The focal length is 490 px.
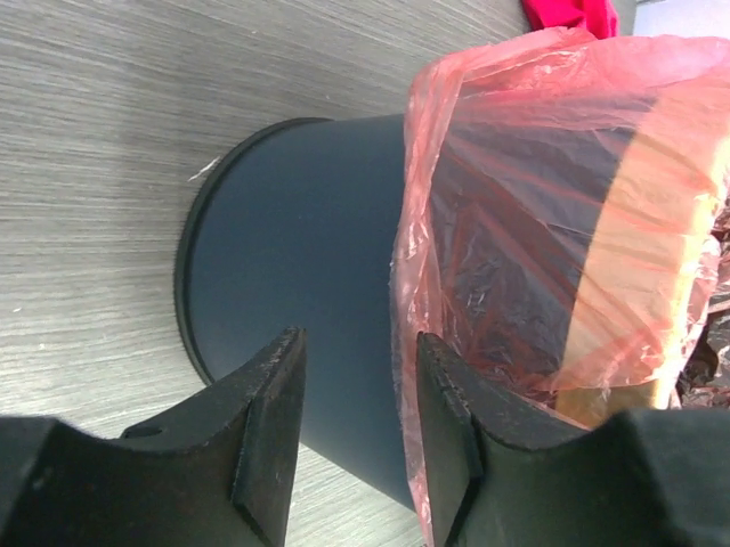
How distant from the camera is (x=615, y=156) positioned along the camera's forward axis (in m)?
0.142

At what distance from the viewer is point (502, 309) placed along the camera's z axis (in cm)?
15.1

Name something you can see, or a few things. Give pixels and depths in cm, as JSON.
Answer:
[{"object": "bin", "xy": [305, 262], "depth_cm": 23.3}]

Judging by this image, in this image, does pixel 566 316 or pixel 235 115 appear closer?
pixel 566 316

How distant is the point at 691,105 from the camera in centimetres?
14.4

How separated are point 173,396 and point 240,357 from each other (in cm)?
7.0

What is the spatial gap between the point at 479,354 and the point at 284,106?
0.824 ft

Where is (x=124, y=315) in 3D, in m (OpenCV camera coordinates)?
(-0.140, 0.024, 0.286)

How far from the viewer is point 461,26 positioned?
0.460 m

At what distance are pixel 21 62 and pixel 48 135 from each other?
0.113ft

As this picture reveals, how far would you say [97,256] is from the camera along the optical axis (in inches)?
10.69

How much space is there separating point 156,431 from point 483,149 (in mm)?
133

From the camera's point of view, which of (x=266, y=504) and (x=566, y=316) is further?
(x=566, y=316)

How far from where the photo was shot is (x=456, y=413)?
0.265 ft

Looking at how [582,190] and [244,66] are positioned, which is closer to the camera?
[582,190]

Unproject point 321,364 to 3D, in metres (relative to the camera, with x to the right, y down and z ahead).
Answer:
(-0.020, 0.041, 0.223)

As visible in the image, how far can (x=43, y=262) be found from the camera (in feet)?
0.834

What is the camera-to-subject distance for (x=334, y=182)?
0.783ft
